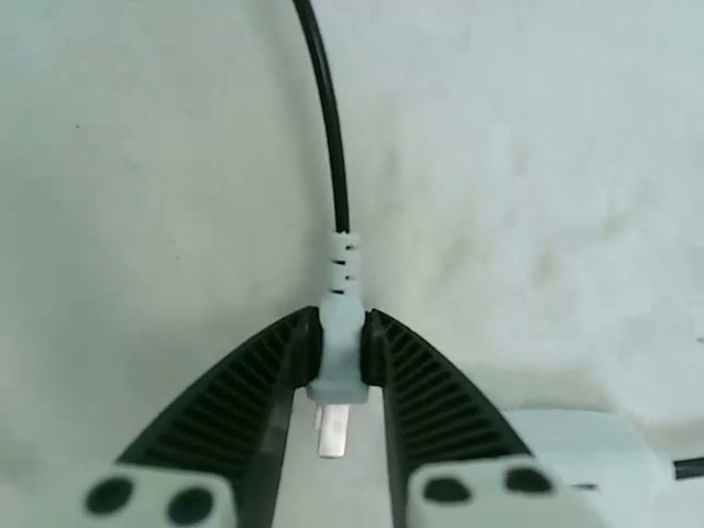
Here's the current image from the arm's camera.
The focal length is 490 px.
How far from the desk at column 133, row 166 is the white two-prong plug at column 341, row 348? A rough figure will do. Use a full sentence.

The segment joining the white two-prong plug at column 341, row 348 and the desk at column 133, row 166 has a length of 68 millimeters.

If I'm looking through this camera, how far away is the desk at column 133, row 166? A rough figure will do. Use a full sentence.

The distance between the lens and the desk at column 133, row 166 is 122 millimeters.

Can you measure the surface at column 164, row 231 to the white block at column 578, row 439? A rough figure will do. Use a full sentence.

Between the surface at column 164, row 231 and the white block at column 578, row 439, the distance is 119 millimeters.

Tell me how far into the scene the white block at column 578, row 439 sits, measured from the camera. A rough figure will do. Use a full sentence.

Relative to the camera, the white block at column 578, row 439 sits at a depth of 128 millimeters.

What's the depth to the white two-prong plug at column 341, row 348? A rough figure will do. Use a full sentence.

From the lens, the white two-prong plug at column 341, row 348 is about 125 millimeters away.

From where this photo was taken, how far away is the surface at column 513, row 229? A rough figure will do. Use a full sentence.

The image puts the surface at column 513, row 229 at a depth of 120 millimeters.

